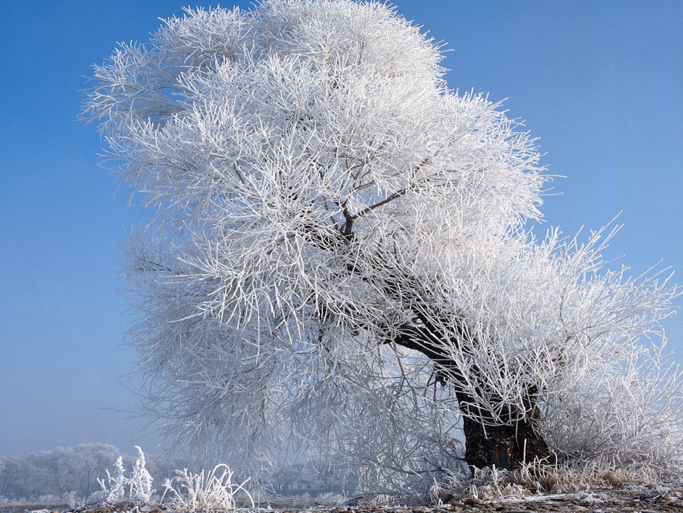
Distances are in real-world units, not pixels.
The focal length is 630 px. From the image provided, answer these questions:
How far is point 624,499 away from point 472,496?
1000mm

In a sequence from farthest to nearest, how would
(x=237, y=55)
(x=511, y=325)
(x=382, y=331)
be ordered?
(x=237, y=55), (x=382, y=331), (x=511, y=325)

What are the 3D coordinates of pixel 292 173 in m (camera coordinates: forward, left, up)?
(5.75, 0.44, 0.76)

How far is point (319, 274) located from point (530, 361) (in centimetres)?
205

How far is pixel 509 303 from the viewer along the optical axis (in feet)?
18.3

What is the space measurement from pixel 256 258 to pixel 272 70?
1.86 metres

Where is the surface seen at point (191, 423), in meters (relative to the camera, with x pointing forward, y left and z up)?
(6.65, 1.60, -1.78)

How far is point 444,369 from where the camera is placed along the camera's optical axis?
585cm

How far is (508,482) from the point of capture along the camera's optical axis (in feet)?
17.4

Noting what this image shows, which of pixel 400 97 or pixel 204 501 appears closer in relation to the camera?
pixel 204 501

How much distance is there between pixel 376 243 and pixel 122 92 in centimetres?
458

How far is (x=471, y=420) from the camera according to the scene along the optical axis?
6032 millimetres

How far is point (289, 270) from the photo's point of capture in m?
5.72

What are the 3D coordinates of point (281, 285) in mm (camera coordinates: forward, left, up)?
(5881, 566, -267)

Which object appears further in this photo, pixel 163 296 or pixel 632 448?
pixel 163 296

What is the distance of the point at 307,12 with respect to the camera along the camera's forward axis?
839 centimetres

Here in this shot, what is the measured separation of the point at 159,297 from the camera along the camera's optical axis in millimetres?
6887

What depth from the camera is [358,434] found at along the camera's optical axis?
6479mm

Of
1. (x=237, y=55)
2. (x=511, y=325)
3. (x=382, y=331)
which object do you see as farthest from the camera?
(x=237, y=55)

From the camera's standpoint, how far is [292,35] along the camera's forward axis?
27.1 ft

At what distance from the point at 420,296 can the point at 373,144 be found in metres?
1.52

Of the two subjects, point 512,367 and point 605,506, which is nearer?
point 605,506

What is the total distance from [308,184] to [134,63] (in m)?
4.38
